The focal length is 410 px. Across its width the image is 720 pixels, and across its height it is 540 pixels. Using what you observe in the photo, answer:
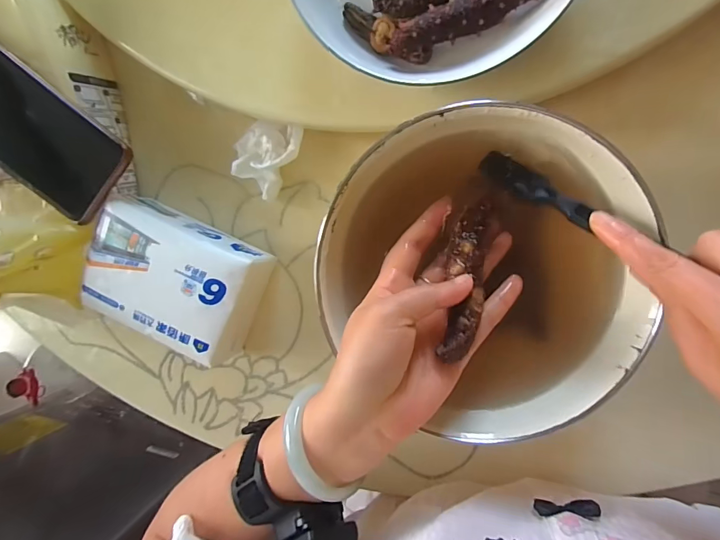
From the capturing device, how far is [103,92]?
0.35 metres

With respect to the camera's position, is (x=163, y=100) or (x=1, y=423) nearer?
(x=163, y=100)

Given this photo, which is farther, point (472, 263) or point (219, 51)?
point (219, 51)

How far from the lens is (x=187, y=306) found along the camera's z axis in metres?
0.32

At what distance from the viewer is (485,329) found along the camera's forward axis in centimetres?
26.0

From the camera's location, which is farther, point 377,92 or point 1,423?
point 1,423

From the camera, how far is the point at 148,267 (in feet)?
1.05

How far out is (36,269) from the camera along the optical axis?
31.9cm

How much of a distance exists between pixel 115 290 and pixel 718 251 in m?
0.39

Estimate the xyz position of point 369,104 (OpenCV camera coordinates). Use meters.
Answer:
(0.007, -0.117, 0.295)

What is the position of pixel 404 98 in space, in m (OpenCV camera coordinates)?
(0.032, -0.121, 0.291)

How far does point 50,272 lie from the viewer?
1.067ft

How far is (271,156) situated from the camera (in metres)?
0.33

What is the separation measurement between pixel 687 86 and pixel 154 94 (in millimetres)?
447

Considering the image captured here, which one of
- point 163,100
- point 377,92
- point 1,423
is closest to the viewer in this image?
point 377,92

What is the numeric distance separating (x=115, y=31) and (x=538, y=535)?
1.517 ft

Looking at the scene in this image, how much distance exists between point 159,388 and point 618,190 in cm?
39.8

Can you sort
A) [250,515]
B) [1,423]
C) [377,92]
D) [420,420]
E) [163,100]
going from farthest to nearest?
1. [1,423]
2. [163,100]
3. [377,92]
4. [250,515]
5. [420,420]

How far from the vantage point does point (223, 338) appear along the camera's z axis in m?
0.33

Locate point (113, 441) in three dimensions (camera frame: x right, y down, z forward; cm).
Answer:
(-62.9, 43.8, 107.5)

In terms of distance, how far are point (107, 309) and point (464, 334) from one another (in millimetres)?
274

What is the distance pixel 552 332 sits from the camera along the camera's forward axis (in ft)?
0.94

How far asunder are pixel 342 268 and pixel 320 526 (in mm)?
164
